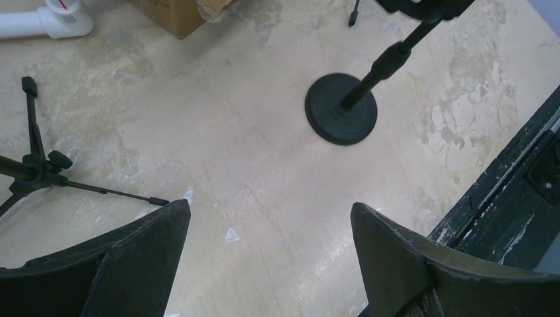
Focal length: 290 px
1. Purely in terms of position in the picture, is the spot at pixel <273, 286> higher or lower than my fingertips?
lower
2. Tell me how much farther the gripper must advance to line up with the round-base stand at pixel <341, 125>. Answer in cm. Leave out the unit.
22
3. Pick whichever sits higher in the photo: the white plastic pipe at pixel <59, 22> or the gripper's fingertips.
the white plastic pipe at pixel <59, 22>
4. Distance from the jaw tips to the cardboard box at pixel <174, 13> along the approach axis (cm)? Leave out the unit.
28
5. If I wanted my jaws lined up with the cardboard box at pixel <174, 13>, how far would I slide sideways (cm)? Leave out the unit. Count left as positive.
12
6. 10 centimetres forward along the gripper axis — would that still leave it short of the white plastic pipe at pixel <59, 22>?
yes
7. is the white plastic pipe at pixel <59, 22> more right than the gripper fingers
no
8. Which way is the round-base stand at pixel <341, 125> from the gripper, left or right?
right
